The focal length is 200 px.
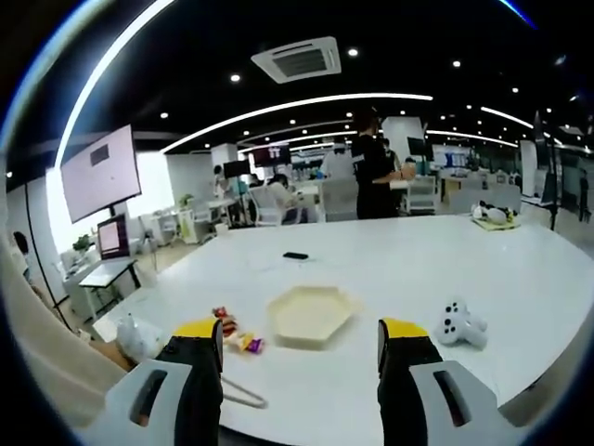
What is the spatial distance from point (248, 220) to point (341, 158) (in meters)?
2.755

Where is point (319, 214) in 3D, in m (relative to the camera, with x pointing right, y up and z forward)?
(0.206, 0.171, 2.112)

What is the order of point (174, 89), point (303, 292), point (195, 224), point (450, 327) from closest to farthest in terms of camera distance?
point (450, 327) → point (303, 292) → point (174, 89) → point (195, 224)

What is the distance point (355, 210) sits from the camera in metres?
2.036

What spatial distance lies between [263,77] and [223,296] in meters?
3.431

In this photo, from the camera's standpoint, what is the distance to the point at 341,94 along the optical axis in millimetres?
3239

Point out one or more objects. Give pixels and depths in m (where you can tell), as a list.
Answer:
- cream hexagonal container (310, 316): 0.459 m
- large white table (389, 268): 0.616 m
- white game controller (460, 324)

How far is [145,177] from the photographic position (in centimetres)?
386.7

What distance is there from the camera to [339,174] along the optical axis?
97.32 inches

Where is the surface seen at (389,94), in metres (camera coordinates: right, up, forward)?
(1.823, 2.791, 3.020)

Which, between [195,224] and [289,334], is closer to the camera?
[289,334]

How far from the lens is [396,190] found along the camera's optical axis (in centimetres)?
296.0

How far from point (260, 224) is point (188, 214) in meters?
2.017

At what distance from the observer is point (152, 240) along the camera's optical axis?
3791 mm

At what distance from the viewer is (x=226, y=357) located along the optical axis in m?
0.343

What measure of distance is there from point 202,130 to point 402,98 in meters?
5.048

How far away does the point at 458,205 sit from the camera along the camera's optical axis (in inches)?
42.01
